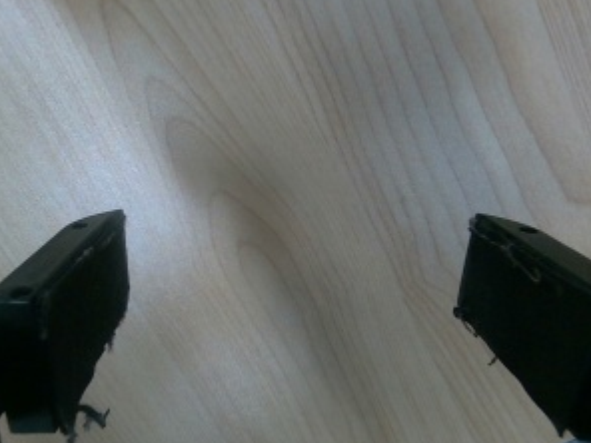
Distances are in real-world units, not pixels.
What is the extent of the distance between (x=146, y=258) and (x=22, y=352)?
97 mm

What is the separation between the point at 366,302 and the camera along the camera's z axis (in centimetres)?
17.4

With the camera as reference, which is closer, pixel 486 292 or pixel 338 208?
pixel 486 292

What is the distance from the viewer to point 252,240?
0.528 ft

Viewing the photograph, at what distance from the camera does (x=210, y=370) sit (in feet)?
0.557

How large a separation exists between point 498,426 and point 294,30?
0.182 meters

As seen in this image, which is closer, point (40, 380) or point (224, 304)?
point (40, 380)

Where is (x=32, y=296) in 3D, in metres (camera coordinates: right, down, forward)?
(-0.038, 0.011, 0.059)

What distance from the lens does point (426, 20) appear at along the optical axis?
15.3 centimetres

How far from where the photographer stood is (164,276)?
6.26 inches

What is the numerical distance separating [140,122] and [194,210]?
3.6 centimetres

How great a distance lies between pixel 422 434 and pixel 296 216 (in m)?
0.111

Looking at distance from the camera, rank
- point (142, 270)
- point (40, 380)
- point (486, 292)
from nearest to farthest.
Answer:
1. point (40, 380)
2. point (486, 292)
3. point (142, 270)

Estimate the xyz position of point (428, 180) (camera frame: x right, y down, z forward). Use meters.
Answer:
(0.048, -0.015, 0.166)

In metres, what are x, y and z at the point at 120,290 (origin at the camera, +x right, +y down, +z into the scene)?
(-0.038, 0.015, 0.092)

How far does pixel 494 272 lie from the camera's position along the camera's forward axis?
3.71 inches

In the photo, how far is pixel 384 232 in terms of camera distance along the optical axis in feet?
0.552

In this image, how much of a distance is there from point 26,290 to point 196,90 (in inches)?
4.02

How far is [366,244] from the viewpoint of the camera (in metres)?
0.168

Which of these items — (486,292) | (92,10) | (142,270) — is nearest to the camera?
(486,292)

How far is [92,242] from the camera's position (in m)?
0.078

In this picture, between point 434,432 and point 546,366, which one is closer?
point 546,366

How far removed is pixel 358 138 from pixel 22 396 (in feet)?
0.422
